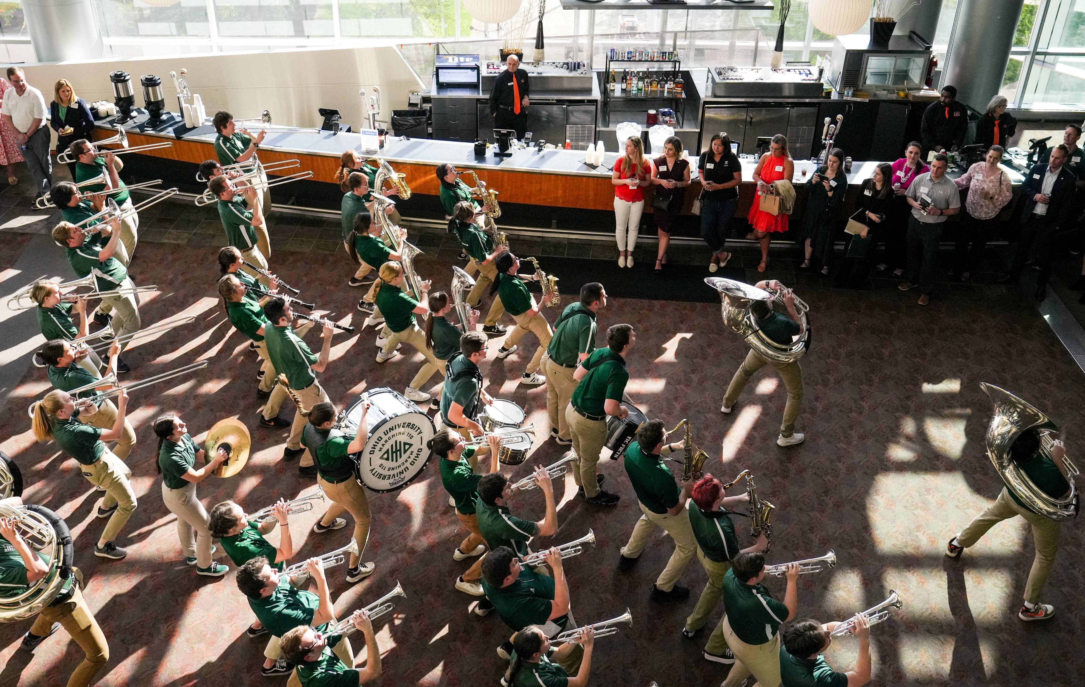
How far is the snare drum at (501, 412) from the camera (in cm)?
605.1
